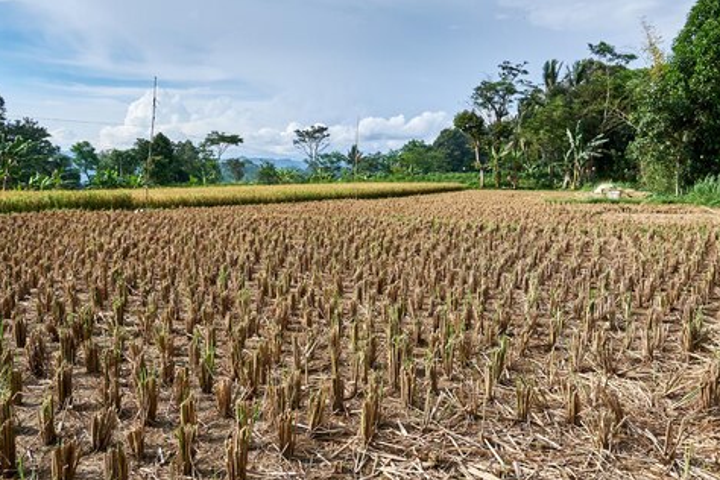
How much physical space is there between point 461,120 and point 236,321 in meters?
35.4

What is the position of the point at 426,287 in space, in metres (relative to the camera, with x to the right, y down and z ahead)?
(0.78, 0.56, 6.54)

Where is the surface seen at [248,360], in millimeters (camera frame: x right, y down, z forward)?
(-735, 801, 3739)

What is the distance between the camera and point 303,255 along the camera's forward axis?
27.5ft

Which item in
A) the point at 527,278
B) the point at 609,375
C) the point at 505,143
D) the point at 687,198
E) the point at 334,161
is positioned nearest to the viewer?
the point at 609,375

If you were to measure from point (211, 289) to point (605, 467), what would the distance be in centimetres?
448

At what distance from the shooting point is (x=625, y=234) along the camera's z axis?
36.0 feet

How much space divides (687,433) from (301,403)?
2248mm

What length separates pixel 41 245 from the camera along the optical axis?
8906mm

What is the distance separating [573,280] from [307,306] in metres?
3.38

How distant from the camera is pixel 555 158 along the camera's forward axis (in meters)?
40.4

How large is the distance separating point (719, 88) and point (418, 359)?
18.9 meters

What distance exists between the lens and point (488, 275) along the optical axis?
282 inches

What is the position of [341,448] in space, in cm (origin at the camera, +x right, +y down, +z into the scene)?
(-10, 110, 292)

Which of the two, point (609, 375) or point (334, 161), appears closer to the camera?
point (609, 375)

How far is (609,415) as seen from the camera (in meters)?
2.90

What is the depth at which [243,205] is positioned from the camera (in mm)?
19292

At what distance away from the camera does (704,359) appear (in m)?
3.98

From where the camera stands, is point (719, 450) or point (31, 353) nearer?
point (719, 450)

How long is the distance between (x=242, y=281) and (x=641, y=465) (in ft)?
16.0

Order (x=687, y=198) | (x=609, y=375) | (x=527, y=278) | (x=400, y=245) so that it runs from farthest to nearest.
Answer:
(x=687, y=198), (x=400, y=245), (x=527, y=278), (x=609, y=375)

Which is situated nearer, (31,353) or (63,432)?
(63,432)

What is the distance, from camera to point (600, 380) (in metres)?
3.54
